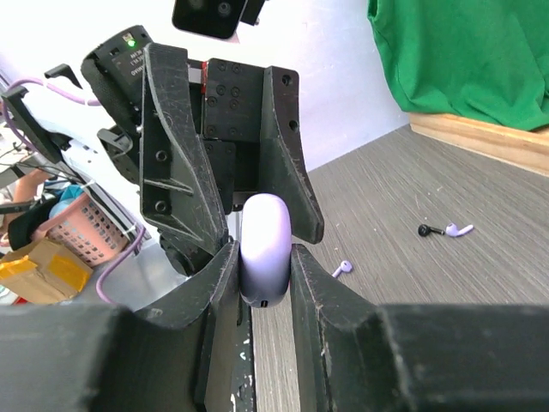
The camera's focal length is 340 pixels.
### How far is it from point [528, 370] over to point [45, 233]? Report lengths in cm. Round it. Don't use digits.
ninety-three centimetres

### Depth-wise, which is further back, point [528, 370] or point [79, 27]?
point [79, 27]

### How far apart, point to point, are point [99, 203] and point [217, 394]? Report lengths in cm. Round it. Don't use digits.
eighty-three centimetres

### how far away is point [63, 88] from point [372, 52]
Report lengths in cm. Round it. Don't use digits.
fifty-seven centimetres

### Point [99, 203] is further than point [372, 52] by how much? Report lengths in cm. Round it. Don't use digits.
twelve centimetres

